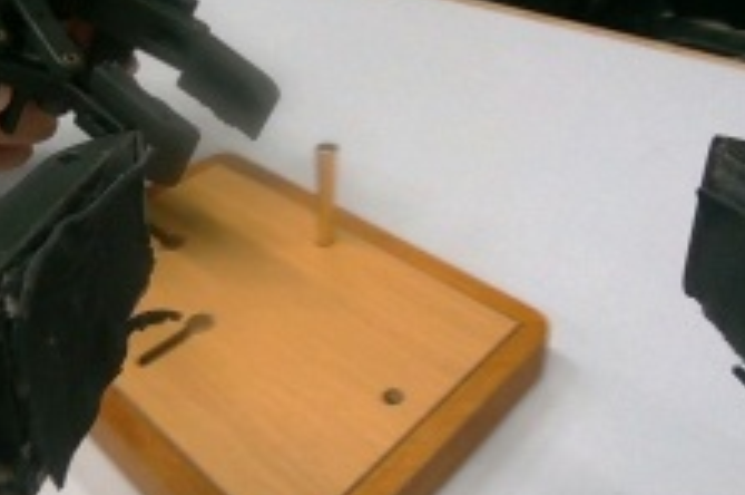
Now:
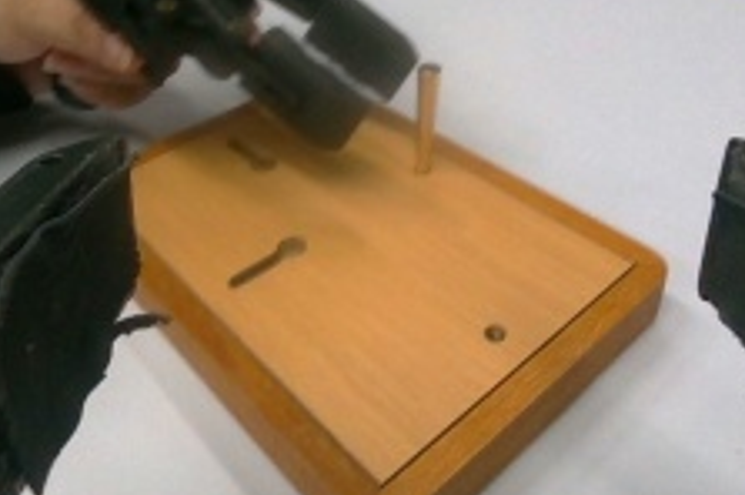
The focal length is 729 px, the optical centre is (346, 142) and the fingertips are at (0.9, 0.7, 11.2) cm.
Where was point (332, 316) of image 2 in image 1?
[237, 388]
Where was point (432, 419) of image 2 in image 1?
[334, 484]
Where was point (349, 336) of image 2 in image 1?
[254, 407]
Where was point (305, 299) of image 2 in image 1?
[212, 373]
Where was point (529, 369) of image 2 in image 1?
[425, 429]
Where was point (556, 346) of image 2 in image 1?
[449, 405]
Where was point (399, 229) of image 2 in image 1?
[301, 300]
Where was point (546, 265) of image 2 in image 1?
[438, 329]
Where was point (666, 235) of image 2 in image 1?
[547, 296]
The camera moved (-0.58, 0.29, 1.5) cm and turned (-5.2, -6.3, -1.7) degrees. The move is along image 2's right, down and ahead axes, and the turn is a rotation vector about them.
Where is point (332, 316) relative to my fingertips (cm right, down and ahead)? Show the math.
Same point in image 1: (237, 388)
Lens distortion: small, but there's too little parallax to triangulate reliably
Estimated depth ≈ 20.5 cm
Right of the camera = (x - centre x) · depth / focal length = (332 - 346) · 20.5 / 729 = -0.4 cm
Down from the camera = (y - centre y) · depth / focal length = (316 - 142) · 20.5 / 729 = 4.9 cm
From the fingertips = (right, down, depth) - fingertips = (-0.4, 4.9, 20.5) - (0.9, 0.7, 11.2) = (-1.3, 4.2, 9.3) cm
Between the fingers? no
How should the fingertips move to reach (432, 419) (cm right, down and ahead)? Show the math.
Same point in image 1: (334, 484)
Lens distortion: small
Corrected for the turn = (334, 484) rotated by (5.2, 6.3, 1.7) degrees = (404, 408)
Disparity in x = 404 - 432 = -28 px
Pixels from centre = 404 - 346 = 58 px
Depth = (focal length · move right - pixels from centre · move ahead) / disparity = (729 · (-0.58) - 58 · 1.5) / (-28) = (-422.82 - 87) / (-28) = -509.82 / (-28) = 18.2 cm
Right of the camera = (x - centre x) · depth / focal length = (432 - 346) · 18.2 / 729 = 2.1 cm
Down from the camera = (y - centre y) · depth / focal length = (419 - 142) · 18.2 / 729 = 6.9 cm
From the fingertips = (right, down, depth) - fingertips = (2.1, 6.9, 18.2) - (0.9, 0.7, 11.2) = (1.2, 6.2, 7.0) cm
Between the fingers? no
